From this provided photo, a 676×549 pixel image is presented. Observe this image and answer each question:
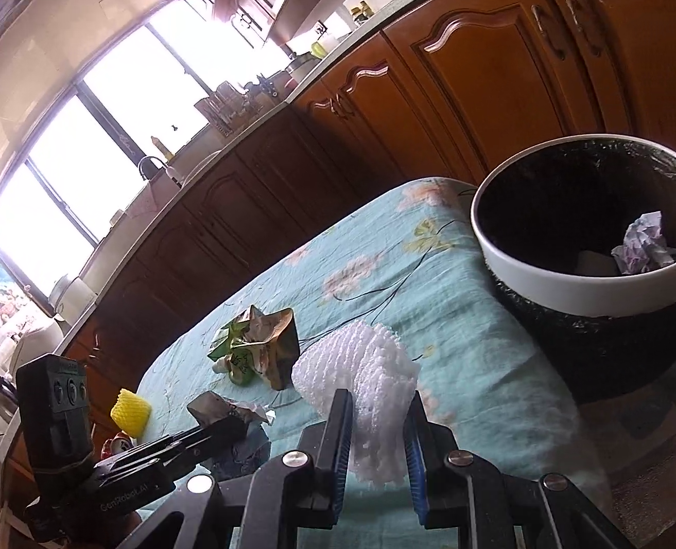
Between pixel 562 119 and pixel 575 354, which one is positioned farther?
pixel 562 119

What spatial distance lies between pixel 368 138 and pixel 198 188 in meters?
0.798

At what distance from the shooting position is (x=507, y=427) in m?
0.128

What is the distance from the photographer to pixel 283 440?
22.3cm

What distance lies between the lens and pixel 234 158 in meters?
1.378

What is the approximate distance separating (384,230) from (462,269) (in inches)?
5.77

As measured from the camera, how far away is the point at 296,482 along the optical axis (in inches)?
2.64

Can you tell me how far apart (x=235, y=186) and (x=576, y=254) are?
1.423 m

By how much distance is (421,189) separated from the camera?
1.233 feet

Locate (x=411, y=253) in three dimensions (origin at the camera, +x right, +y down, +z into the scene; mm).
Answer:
(68, -20, 290)

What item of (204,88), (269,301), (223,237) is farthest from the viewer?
(204,88)

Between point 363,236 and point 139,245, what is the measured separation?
4.421ft

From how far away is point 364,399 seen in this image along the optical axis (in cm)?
10.9

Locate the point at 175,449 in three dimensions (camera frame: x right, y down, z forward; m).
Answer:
(-0.085, 0.084, 0.126)

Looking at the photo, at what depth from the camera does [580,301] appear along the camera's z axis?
13.1cm

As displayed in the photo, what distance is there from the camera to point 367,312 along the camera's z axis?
27.3 centimetres

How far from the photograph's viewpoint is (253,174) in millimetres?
1423

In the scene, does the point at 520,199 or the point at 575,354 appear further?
the point at 520,199

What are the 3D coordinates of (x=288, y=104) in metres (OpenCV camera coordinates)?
(-0.256, -0.830, 1.376)

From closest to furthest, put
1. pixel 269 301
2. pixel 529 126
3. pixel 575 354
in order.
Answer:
pixel 575 354 < pixel 269 301 < pixel 529 126

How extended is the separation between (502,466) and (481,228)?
15.7cm

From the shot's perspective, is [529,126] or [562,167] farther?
[529,126]
